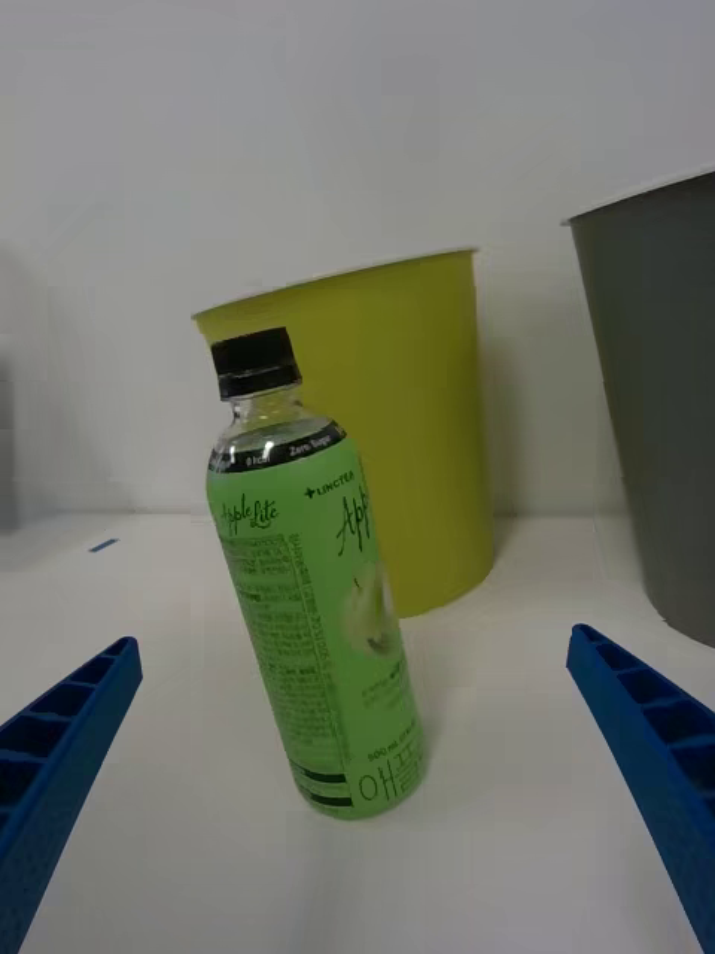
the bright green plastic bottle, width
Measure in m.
Approx. 0.06 m
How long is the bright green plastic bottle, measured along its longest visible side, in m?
Approx. 0.21 m
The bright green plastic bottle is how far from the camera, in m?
Approx. 0.22 m
